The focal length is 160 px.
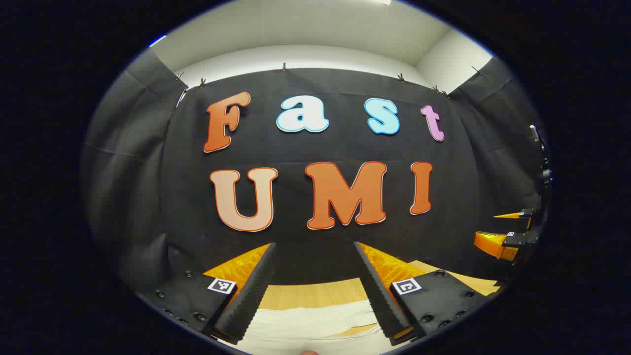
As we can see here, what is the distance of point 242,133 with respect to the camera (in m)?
0.607

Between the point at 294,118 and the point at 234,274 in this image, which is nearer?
the point at 234,274

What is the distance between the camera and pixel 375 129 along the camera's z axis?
0.647m

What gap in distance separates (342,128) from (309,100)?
8.27 inches

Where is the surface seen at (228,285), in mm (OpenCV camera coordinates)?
(-49, 68, 60)

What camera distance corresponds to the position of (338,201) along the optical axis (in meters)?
0.630

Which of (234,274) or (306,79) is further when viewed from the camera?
(306,79)

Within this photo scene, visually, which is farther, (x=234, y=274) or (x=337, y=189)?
(x=337, y=189)

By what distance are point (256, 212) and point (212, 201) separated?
22.4 cm

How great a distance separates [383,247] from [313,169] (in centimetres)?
55.5

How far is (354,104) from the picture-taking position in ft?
2.123

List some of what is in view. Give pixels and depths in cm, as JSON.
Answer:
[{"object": "wooden table", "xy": [316, 296], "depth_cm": 52.6}]

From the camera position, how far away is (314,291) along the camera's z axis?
0.574m

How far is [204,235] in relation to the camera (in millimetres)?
589

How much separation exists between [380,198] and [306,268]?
0.510 m

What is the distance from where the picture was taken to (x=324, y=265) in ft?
2.144

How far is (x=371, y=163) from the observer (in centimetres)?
64.4

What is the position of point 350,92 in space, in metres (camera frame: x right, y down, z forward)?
(0.173, -0.484, 0.648)
